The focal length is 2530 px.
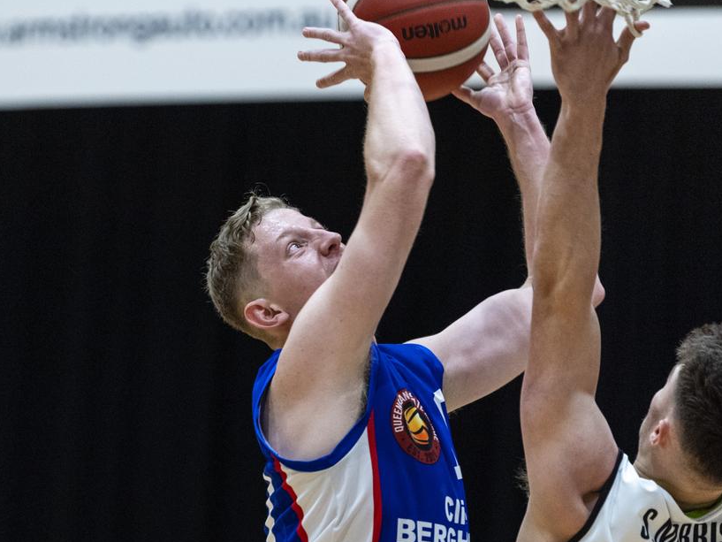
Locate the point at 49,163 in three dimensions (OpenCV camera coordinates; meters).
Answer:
(-1.61, -0.56, 13.02)

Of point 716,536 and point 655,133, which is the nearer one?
point 716,536

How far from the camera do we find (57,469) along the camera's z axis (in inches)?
500

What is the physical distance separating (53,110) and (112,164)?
18.0 inches

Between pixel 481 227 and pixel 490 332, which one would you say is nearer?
pixel 490 332

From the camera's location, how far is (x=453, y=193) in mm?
11868

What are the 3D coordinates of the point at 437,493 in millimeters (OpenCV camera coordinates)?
(154, 452, 5132)

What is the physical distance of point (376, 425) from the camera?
5040 mm

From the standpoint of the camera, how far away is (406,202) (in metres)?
4.73

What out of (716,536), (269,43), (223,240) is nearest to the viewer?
(716,536)

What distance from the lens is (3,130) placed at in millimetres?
13222

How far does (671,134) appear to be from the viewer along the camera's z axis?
1126 centimetres

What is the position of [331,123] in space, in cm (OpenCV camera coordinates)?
(-14, -72, 1230)

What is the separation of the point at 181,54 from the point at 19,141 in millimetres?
2087

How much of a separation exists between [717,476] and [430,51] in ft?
5.07

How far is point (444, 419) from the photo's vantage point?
18.3 ft

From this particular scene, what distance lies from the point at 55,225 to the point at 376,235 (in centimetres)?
844

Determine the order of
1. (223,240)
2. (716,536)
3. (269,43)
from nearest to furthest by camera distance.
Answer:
1. (716,536)
2. (223,240)
3. (269,43)

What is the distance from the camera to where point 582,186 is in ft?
14.6

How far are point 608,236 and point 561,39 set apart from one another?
22.6 feet

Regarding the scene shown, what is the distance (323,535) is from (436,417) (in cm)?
61

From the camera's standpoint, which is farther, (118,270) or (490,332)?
(118,270)

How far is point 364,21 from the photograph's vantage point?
539 cm
